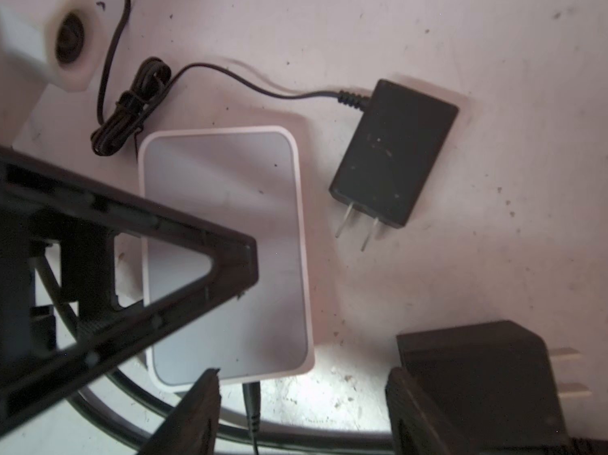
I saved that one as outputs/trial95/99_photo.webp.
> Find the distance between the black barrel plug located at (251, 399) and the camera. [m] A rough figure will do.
~0.13 metres
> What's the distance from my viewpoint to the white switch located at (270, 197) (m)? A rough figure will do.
~0.13 metres
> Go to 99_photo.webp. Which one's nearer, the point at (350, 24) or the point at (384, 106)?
The point at (384, 106)
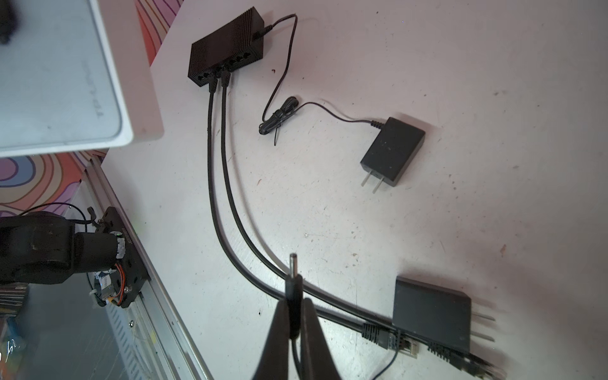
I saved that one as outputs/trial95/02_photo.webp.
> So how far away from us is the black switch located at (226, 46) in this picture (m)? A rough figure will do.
~0.33 metres
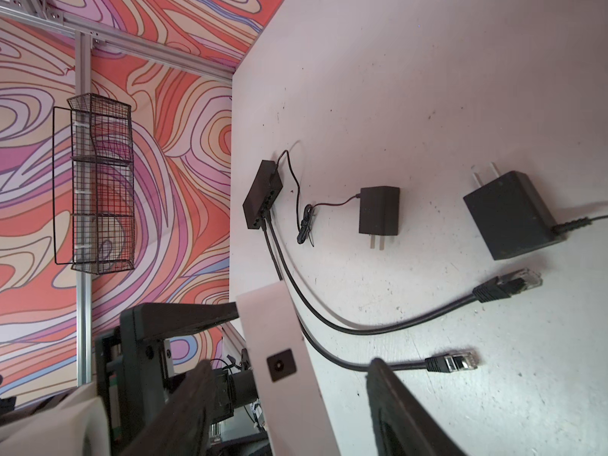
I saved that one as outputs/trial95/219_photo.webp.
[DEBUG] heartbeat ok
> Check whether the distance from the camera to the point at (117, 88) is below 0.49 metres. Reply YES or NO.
NO
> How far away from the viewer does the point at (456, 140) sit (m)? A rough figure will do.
~0.23 metres
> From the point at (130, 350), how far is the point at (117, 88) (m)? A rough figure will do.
~0.77 metres
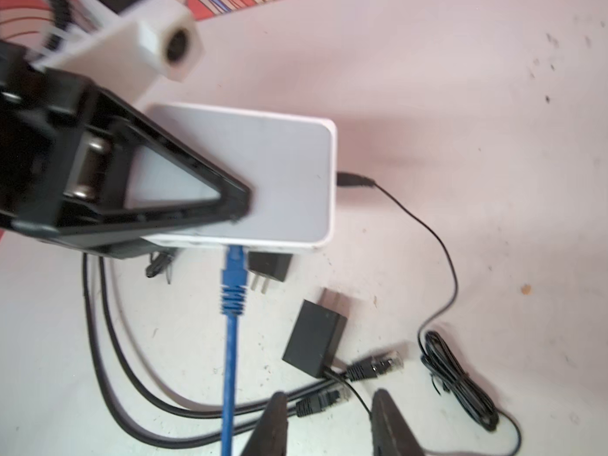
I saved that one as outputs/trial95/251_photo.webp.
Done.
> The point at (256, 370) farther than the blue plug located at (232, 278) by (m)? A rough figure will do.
~0.11 metres
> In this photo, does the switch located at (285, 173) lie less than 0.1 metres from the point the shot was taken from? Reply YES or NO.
NO
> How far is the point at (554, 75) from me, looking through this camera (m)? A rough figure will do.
~0.25 metres
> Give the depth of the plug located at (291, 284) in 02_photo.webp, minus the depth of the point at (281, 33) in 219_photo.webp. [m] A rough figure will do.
-0.41 metres
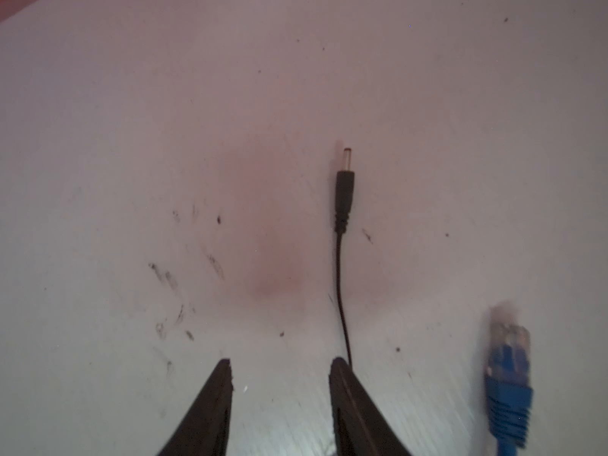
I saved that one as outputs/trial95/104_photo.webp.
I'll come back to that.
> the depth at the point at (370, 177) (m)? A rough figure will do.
~0.13 metres
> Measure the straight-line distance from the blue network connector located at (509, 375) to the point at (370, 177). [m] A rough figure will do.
~0.10 metres
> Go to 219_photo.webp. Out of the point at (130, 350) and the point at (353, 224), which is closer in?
The point at (130, 350)
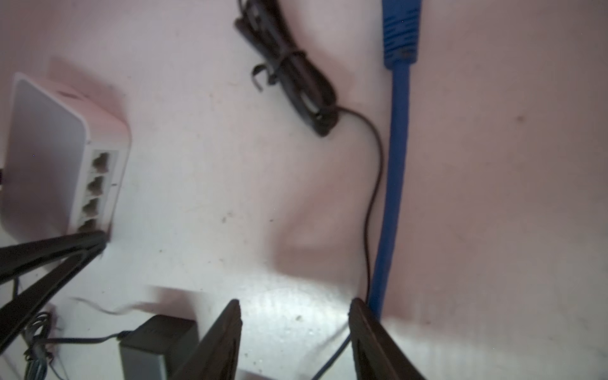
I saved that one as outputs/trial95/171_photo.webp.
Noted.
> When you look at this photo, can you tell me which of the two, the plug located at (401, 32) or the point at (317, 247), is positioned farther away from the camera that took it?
The point at (317, 247)
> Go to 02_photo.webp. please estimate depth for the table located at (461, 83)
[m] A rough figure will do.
~0.20 metres
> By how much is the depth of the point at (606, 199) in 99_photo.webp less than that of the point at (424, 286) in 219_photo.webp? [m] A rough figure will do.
0.14 metres
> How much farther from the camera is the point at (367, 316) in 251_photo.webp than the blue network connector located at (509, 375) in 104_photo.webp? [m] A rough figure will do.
0.12 metres
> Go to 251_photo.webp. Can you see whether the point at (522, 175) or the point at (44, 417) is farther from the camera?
The point at (44, 417)
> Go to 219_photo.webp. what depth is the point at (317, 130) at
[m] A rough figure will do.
~0.40 metres
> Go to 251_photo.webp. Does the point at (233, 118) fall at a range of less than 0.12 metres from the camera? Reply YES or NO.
NO
